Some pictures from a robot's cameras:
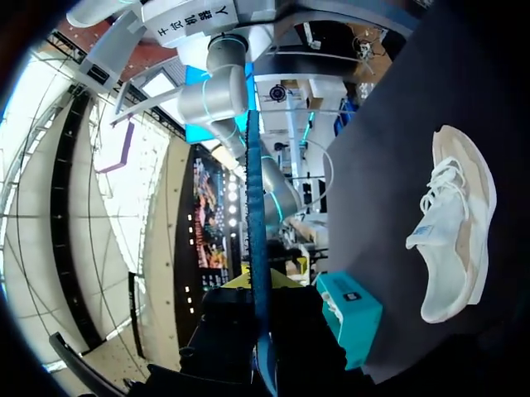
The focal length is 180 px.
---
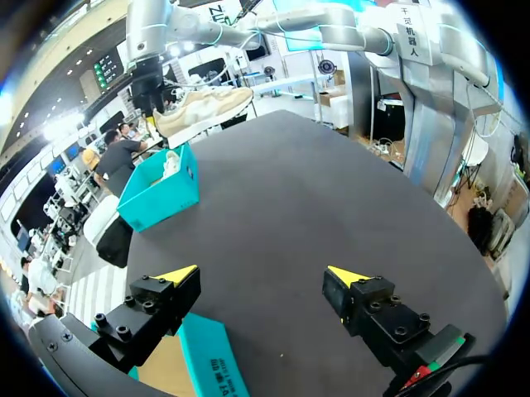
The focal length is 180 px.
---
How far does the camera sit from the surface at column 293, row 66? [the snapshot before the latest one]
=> approximately 1.45 m
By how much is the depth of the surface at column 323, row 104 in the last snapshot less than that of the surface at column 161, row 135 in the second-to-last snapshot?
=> 2.69 m
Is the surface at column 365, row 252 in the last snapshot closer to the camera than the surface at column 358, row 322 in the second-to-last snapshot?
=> yes
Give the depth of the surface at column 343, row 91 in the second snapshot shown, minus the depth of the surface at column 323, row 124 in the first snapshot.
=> -1.40 m
